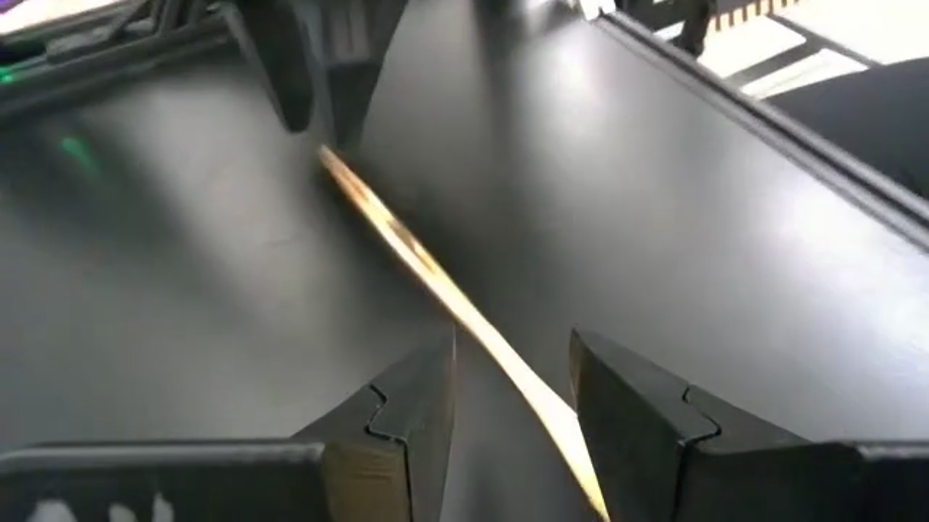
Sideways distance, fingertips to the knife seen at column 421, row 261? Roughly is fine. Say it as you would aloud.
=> Three centimetres left.
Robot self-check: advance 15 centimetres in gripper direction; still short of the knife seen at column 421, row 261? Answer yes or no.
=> No.
